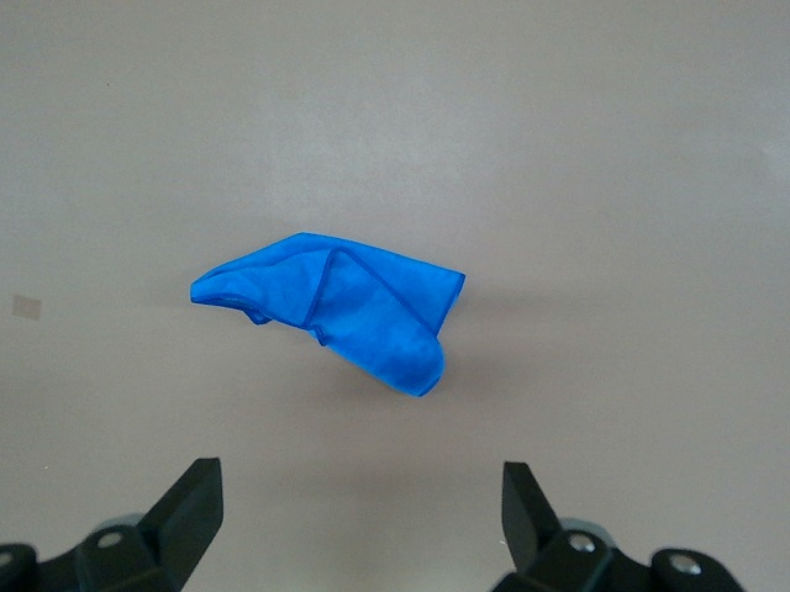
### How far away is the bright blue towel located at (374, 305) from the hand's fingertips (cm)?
37.1 centimetres

